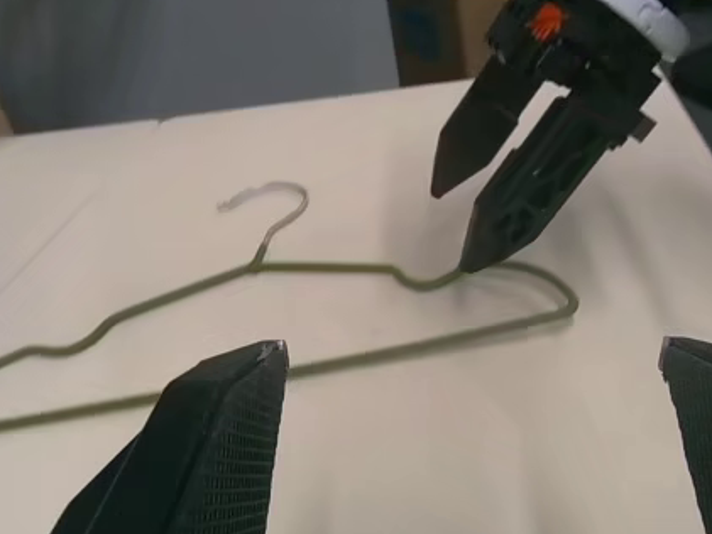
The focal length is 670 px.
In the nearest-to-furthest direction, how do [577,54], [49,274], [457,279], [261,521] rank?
[261,521]
[577,54]
[457,279]
[49,274]

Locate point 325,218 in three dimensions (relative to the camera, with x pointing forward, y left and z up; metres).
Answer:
(0.369, 0.016, 0.026)

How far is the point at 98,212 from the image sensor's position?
1.440ft

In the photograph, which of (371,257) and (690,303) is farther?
(371,257)

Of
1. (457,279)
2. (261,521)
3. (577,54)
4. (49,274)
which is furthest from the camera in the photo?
(49,274)

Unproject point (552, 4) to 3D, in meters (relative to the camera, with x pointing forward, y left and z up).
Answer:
(0.229, -0.068, 0.091)

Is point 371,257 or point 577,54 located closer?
point 577,54

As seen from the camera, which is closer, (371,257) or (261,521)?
(261,521)

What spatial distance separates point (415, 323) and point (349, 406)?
0.051m

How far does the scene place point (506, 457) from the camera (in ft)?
0.676

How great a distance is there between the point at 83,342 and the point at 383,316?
138 millimetres

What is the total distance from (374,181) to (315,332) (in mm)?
138

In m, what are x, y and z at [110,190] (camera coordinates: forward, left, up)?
(0.468, 0.164, 0.051)

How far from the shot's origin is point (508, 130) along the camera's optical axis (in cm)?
30.1

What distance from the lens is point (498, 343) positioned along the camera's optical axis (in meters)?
0.253

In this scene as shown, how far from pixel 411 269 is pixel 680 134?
18.5 cm

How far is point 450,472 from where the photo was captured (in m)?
0.206

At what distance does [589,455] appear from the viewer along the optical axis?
19.9cm

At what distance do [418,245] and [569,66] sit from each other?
0.121 metres

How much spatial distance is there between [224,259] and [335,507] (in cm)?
18.2

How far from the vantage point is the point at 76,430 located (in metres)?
0.263

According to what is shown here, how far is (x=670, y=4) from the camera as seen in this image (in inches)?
8.62

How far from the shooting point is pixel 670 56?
0.221 metres
